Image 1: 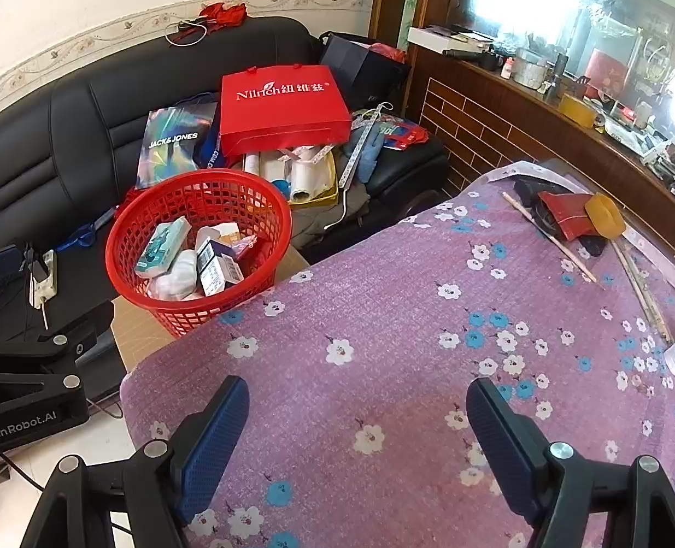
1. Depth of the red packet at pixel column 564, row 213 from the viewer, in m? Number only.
0.387
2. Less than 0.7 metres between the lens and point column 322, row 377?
Yes.
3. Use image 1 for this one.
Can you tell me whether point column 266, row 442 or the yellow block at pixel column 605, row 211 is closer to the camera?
point column 266, row 442
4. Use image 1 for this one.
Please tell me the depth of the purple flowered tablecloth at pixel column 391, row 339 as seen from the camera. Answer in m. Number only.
0.296
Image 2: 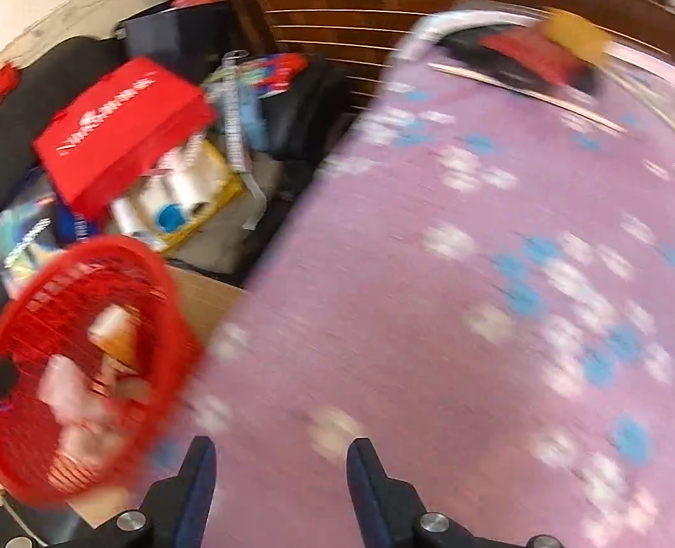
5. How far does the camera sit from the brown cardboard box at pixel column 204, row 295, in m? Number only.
0.427
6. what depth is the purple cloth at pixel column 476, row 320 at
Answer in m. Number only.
0.210
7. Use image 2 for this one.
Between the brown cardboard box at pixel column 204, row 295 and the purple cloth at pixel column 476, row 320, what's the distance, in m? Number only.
0.317
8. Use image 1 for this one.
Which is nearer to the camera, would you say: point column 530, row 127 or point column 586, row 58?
point column 530, row 127
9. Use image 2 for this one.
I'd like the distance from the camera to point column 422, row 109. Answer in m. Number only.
0.321
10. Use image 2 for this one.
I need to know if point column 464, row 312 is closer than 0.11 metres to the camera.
No.
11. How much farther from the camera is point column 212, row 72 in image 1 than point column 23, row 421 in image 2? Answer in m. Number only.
0.689
